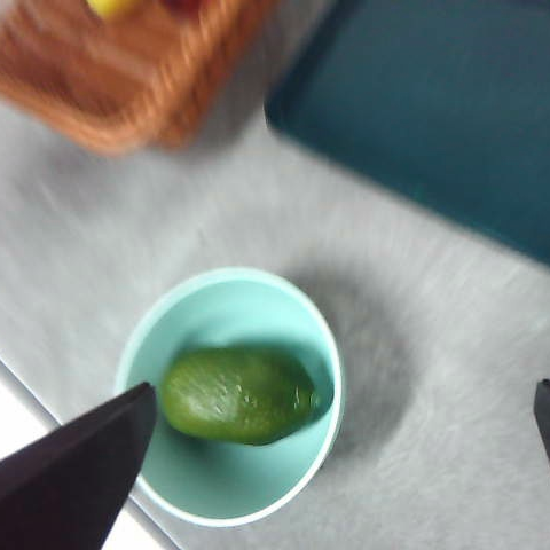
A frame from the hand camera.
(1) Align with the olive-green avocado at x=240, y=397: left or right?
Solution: Going by the photo, left.
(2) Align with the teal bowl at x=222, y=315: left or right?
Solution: Going by the photo, left.
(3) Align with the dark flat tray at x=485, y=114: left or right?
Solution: Going by the photo, right.
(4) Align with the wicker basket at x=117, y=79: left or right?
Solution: Going by the photo, left.
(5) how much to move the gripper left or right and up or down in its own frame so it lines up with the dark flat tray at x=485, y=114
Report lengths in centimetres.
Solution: Move the gripper 8.1 cm right and 5.0 cm up.
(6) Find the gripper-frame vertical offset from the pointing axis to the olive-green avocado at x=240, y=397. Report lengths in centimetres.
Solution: Go 7.3 cm down.
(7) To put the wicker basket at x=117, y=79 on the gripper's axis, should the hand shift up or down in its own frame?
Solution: In gripper coordinates, the vertical direction toward the wicker basket at x=117, y=79 is up.
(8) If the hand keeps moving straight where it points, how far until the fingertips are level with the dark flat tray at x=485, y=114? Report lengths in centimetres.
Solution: Looks like 20.9 cm.
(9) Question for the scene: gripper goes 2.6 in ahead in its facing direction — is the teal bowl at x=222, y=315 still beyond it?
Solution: yes
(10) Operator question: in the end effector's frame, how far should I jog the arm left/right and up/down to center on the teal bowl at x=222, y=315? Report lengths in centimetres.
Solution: The alignment correction needed for the teal bowl at x=222, y=315 in the gripper's own frame is 6.9 cm left and 5.5 cm down.
